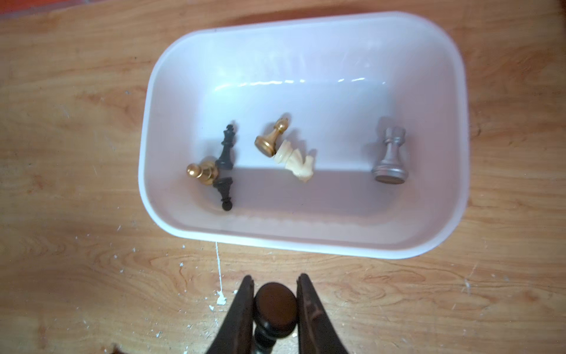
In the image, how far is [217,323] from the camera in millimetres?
213

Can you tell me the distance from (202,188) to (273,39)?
0.530ft

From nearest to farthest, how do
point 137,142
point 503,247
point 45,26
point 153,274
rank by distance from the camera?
point 503,247 → point 153,274 → point 137,142 → point 45,26

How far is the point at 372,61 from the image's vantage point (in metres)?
0.185

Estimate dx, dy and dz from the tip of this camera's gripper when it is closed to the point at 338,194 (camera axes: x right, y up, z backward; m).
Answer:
(0.063, 0.030, -0.107)

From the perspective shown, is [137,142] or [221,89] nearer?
[221,89]

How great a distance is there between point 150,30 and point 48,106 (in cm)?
18.4

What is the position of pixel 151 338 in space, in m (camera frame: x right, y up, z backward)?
(-0.141, -0.175, -0.224)

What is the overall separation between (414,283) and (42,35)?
0.579 meters

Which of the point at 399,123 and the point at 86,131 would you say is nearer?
the point at 399,123

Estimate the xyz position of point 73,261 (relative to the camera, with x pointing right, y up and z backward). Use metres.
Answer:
(-0.258, -0.105, -0.252)

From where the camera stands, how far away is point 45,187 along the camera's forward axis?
27.1 cm

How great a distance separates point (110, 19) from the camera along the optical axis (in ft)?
0.919

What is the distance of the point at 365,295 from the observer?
19.1 centimetres

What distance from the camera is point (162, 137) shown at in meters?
0.188

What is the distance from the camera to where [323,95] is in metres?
0.211

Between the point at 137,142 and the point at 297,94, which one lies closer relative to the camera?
the point at 297,94

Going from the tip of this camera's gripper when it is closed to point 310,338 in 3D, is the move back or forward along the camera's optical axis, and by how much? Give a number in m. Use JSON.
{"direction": "back", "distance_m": 0.032}

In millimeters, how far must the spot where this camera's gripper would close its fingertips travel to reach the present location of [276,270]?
121

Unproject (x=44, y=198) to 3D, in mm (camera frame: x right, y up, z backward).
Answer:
(-317, -34, -270)

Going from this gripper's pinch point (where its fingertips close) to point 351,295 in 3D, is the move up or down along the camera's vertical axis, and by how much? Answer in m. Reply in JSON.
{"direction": "down", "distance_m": 0.061}

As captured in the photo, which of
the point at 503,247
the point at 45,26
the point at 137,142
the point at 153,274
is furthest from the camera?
the point at 45,26

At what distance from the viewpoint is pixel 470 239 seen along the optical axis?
0.180 metres

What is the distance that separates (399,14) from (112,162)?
336 millimetres

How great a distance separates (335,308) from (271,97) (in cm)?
21.4

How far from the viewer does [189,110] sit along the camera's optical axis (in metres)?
0.219

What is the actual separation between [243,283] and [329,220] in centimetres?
13.3
